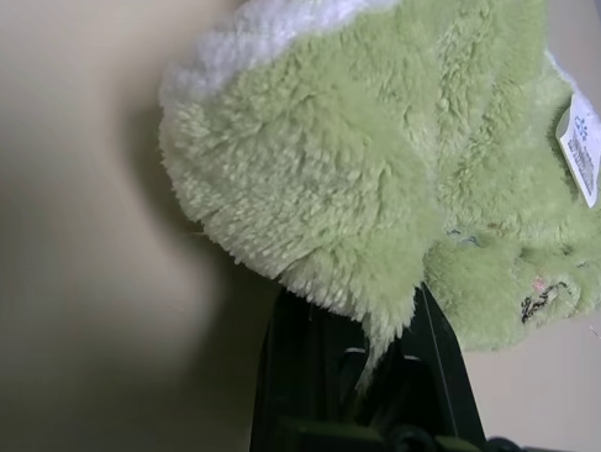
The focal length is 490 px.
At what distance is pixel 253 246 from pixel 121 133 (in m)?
0.053

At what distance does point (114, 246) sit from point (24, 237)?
19 mm

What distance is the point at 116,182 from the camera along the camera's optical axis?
0.392 feet

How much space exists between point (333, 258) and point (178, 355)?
0.183ft

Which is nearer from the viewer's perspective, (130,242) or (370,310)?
(370,310)

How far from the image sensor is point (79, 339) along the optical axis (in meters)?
0.108

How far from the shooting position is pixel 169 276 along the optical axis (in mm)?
125

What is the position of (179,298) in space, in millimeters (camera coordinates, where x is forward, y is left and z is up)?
(125, 30, -18)

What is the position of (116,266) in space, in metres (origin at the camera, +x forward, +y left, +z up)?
(0.116, 0.043, -0.009)

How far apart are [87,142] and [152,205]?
21 millimetres

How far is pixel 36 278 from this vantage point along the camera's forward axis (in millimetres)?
105

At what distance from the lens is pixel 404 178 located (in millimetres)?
92

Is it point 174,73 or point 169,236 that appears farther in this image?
point 169,236

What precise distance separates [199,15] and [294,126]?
0.269 feet

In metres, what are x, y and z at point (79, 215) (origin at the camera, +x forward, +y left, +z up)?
(0.112, 0.050, 0.003)

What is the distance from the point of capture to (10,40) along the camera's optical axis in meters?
0.109

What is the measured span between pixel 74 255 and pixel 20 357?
0.023 m

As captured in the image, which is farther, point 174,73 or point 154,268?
point 154,268

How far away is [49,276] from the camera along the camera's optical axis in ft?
0.349

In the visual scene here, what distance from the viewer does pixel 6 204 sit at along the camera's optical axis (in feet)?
0.338

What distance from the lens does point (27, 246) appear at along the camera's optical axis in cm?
10.4
